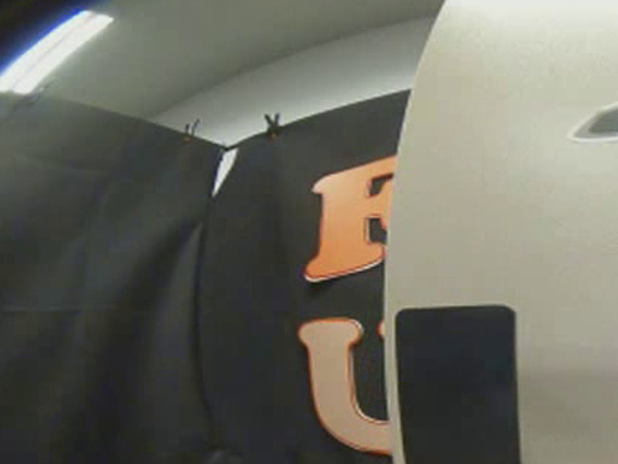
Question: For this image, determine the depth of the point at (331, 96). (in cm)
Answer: Its depth is about 129.8 centimeters.

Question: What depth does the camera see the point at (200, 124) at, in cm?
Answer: Depth: 137.7 centimeters.

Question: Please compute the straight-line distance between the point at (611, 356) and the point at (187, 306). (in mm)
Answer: I get 1057 millimeters.

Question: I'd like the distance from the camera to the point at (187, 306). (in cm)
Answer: It's about 108.7 centimeters away.

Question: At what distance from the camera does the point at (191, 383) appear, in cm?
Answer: About 99.3 centimeters from the camera.

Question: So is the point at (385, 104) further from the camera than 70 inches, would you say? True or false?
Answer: False.

